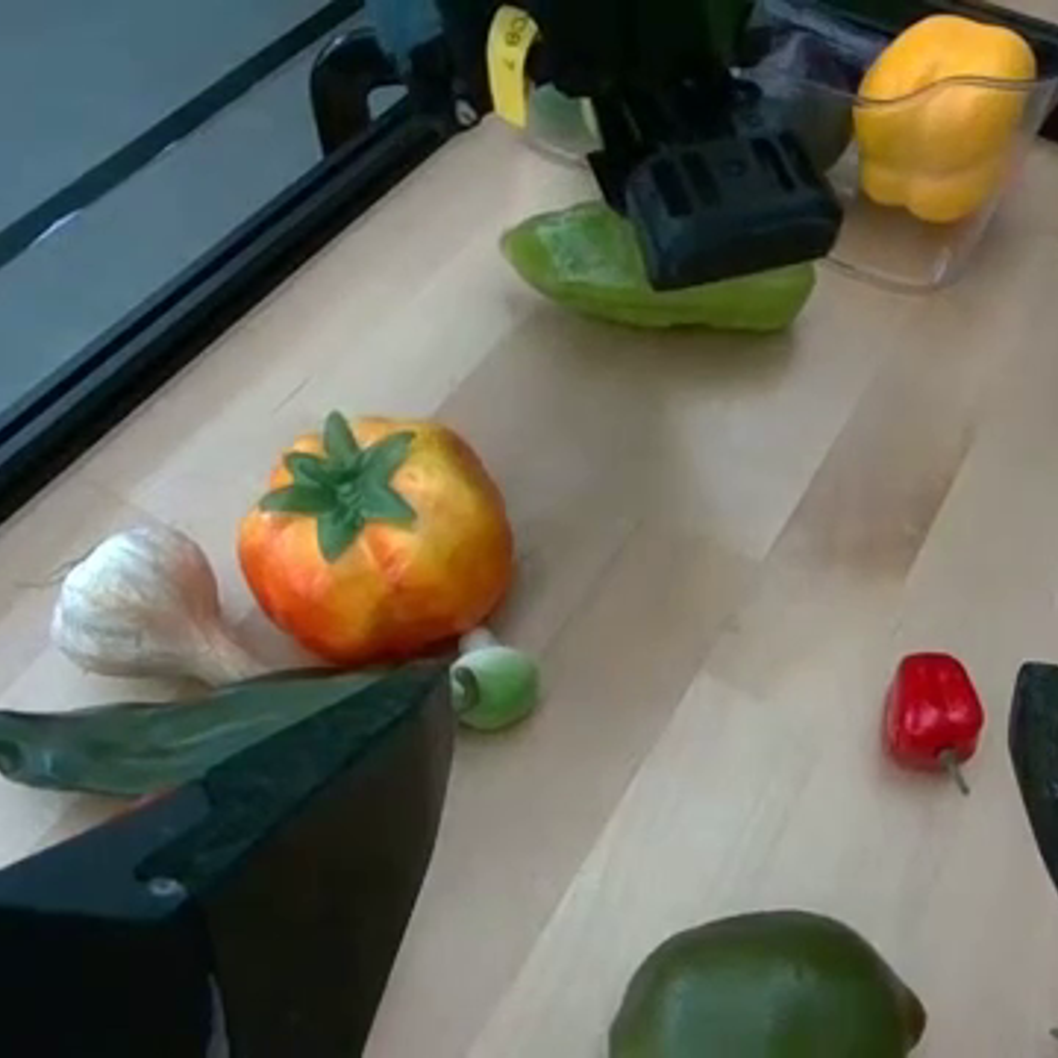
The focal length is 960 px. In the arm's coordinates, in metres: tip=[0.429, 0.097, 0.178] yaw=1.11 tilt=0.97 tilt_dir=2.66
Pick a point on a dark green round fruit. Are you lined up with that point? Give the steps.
Dark green round fruit: at (768, 985)
Where the gripper would land if it went straight down: (674, 972)
Error right in the image ≈ 0.022 m
Error up in the image ≈ -0.004 m
Image right, in the arm's axes = (cos(yaw), sin(yaw)) = (cos(1.11), sin(1.11)) = (0.445, 0.896)
Image up, in the arm's axes = (-sin(yaw), cos(yaw)) = (-0.896, 0.445)
Move = error right · image right + error up · image up = 0.022 · (0.445, 0.896) + (-0.004) · (-0.896, 0.445) = (0.013, 0.018) m
Target = tip + move = (0.429, 0.097) + (0.013, 0.018) = (0.442, 0.115) m
Distance to move = √(0.013² + 0.018²) = 0.022 m
Lined up (within 0.02 m)? 0.022 ≥ 0.02, so no
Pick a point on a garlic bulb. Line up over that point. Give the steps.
Garlic bulb: at (142, 601)
Where the gripper would land if it went straight down: (674, 972)
Error right in the image ≈ -0.157 m
Error up in the image ≈ 0.098 m
Image right, in the arm's axes = (cos(yaw), sin(yaw)) = (cos(1.11), sin(1.11)) = (0.445, 0.896)
Image up, in the arm's axes = (-sin(yaw), cos(yaw)) = (-0.896, 0.445)
Move = error right · image right + error up · image up = -0.157 · (0.445, 0.896) + 0.098 · (-0.896, 0.445) = (-0.158, -0.097) m
Target = tip + move = (0.429, 0.097) + (-0.158, -0.097) = (0.271, 0.000) m
Distance to move = √((-0.158)² + (-0.097)²) = 0.185 m
Lined up to begin with (within 0.02 m)? 0.185 ≥ 0.02, so no
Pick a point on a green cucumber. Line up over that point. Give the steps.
Green cucumber: at (148, 733)
Where the gripper would land if it went straight down: (674, 972)
Error right in the image ≈ -0.148 m
Error up in the image ≈ 0.062 m
Image right, in the arm's axes = (cos(yaw), sin(yaw)) = (cos(1.11), sin(1.11)) = (0.445, 0.896)
Image up, in the arm's axes = (-sin(yaw), cos(yaw)) = (-0.896, 0.445)
Move = error right · image right + error up · image up = -0.148 · (0.445, 0.896) + 0.062 · (-0.896, 0.445) = (-0.121, -0.105) m
Target = tip + move = (0.429, 0.097) + (-0.121, -0.105) = (0.308, -0.008) m
Distance to move = √((-0.121)² + (-0.105)²) = 0.160 m
Lined up to begin with (within 0.02 m)? 0.160 ≥ 0.02, so no
